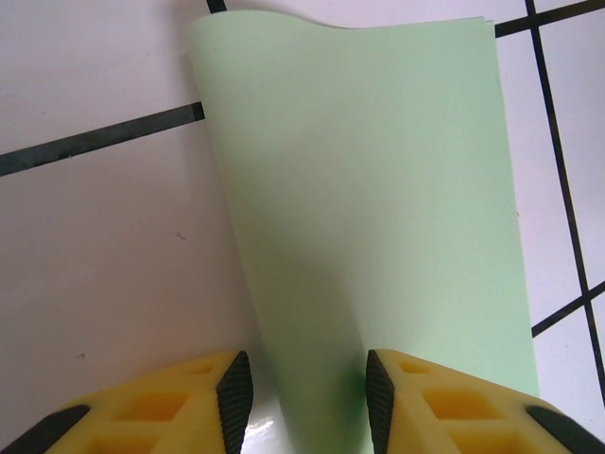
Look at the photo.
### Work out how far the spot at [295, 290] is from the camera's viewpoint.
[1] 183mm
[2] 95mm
2

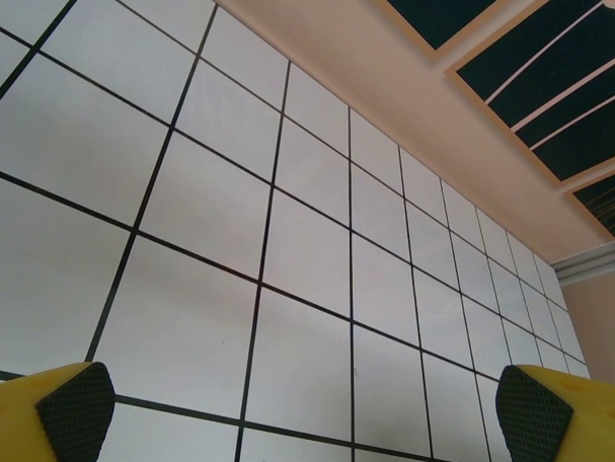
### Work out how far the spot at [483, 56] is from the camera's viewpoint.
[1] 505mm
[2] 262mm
1

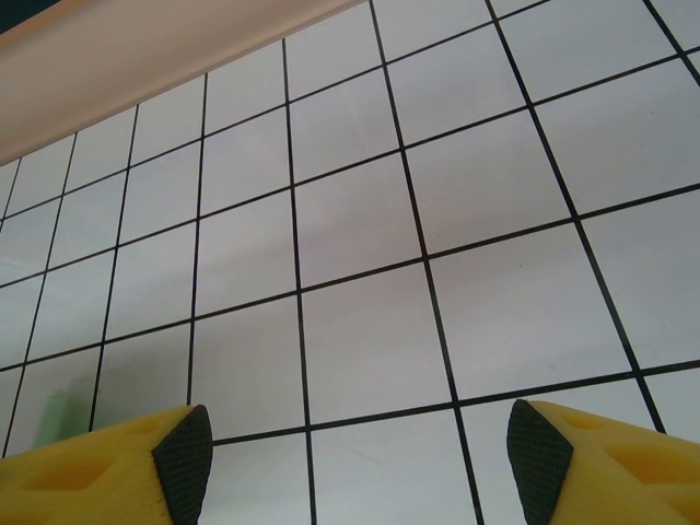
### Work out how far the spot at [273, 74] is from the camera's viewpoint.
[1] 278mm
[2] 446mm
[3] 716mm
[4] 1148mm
2

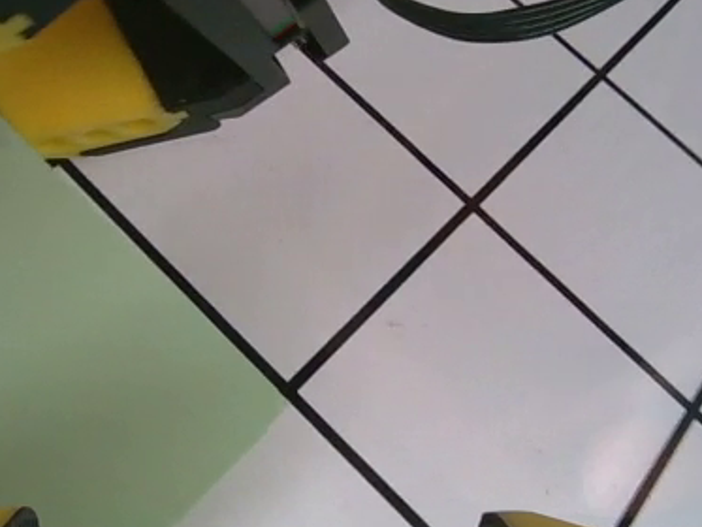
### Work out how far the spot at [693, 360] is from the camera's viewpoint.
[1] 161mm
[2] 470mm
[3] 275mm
3

